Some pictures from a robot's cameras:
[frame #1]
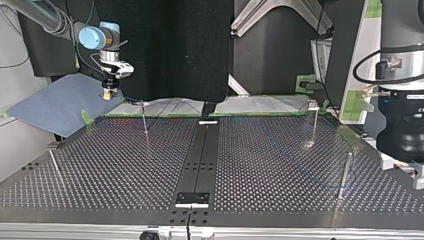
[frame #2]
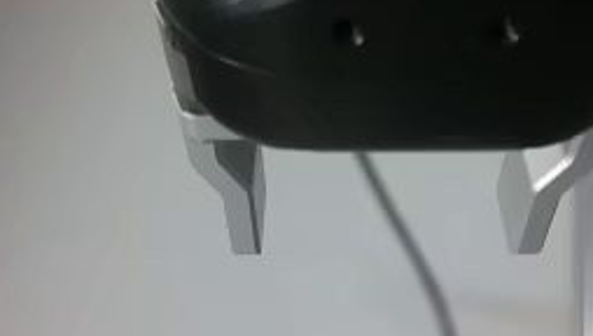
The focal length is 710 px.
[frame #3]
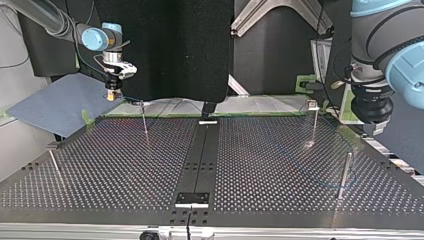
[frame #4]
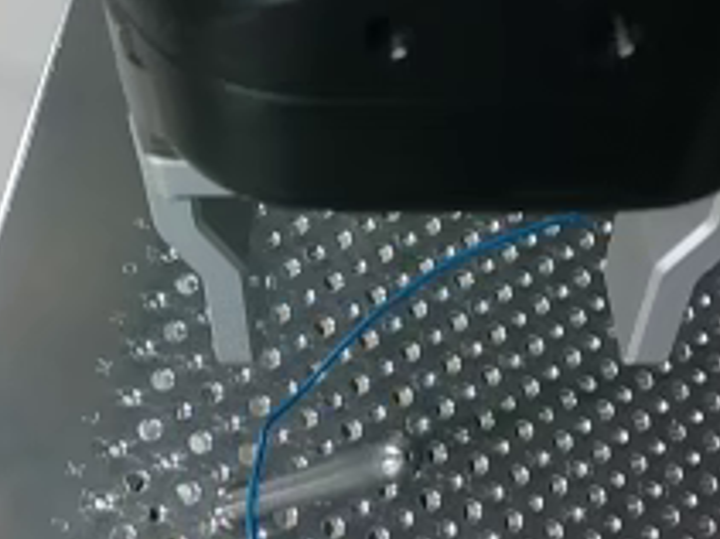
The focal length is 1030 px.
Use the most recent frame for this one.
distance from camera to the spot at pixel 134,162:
42.2 centimeters
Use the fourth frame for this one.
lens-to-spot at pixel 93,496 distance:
38.1 centimeters
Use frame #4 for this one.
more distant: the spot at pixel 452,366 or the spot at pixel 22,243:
the spot at pixel 452,366
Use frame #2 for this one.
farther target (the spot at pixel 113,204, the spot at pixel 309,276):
the spot at pixel 113,204
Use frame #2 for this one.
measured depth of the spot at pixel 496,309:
39.2 centimeters
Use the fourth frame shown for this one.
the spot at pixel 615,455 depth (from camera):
47.0 centimeters
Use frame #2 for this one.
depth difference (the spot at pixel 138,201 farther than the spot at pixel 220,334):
7.4 centimeters
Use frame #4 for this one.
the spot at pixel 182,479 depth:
39.5 centimeters
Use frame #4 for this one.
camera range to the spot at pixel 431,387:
44.7 centimeters
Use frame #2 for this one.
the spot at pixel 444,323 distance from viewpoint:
39.2 centimeters
